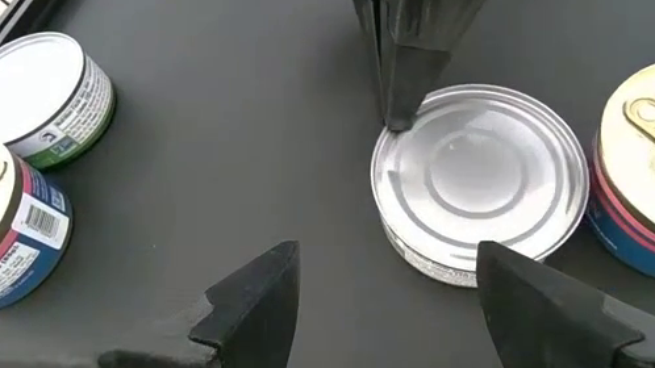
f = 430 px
Ignoring left-right and up-down, how far ahead of the fingers along the tool axis is the silver-topped tin located at (480, 176)? I'd say 71 millimeters.
Along the tool's pointing axis, how far past the tip is the white-topped can located at (33, 97)? About 155 millimeters, forward only.
From the wrist camera, does the silver-topped tin located at (480, 176) show up left or right of the gripper? Right.
How far laterally do the gripper fingers have to travel to be aligned with the white-topped can located at (33, 97)? From here, 196 millimeters to the left.
